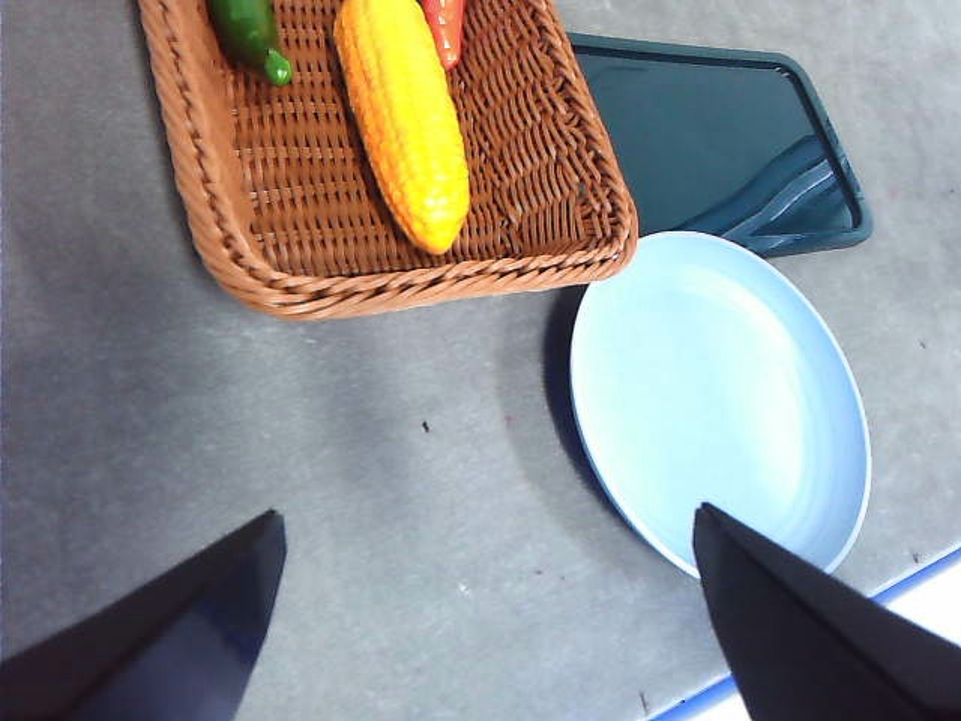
quick one: does the plate located at x=721, y=391 move right or left to get to the basket located at x=225, y=239?
[A] right [B] left
B
In this photo, which way must the plate located at x=721, y=391 travel vertically to reach the carrot: up or down?
[A] up [B] down
A
Which vertical direction in the image takes the gripper toward the basket located at x=225, y=239, down or up?
[A] up [B] down
A
Is the black tray located at x=721, y=137 over to the left of my hand?
[A] Yes [B] No
B
Tell me: is the basket located at x=225, y=239 closer to or farther from the camera than the plate located at x=721, y=391?
[A] farther [B] closer
B
Tell me which is farther from the gripper's fingertips, the green pepper or the corn.
[A] the green pepper [B] the corn
A
To line up with the gripper, should the carrot travel right or left across the picture?
[A] right [B] left
A
